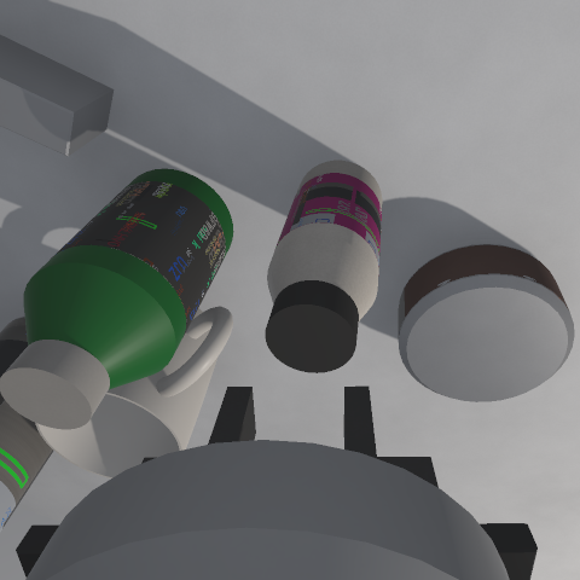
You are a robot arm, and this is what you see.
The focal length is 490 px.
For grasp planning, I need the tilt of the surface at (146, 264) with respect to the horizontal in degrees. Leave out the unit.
89

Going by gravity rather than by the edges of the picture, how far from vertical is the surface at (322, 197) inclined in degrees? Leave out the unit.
0

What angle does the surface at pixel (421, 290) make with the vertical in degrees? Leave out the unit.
0

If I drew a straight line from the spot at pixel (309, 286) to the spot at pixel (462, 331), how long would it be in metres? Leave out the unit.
0.107

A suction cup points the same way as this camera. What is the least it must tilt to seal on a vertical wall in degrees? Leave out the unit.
52

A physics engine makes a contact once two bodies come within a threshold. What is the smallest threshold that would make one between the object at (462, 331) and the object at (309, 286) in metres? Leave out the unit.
0.033

